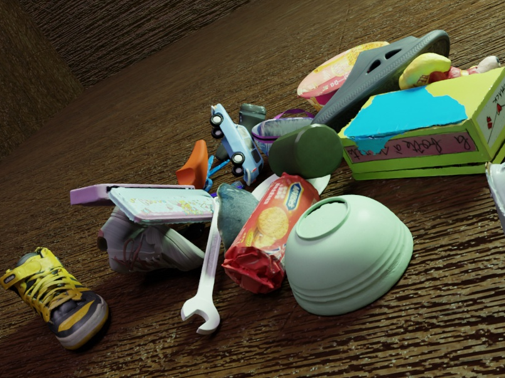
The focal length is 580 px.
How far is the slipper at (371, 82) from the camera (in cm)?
90.7
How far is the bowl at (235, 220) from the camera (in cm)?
79.4
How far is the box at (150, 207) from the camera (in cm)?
86.5
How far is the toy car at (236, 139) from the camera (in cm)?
100.0
